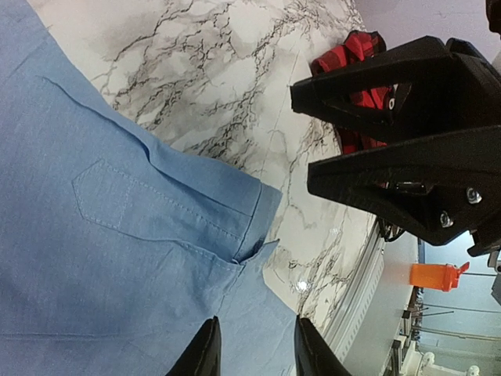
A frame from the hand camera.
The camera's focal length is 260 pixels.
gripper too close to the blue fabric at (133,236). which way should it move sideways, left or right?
right
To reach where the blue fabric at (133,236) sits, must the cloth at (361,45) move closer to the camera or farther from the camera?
closer
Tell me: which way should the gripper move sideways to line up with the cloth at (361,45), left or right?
right
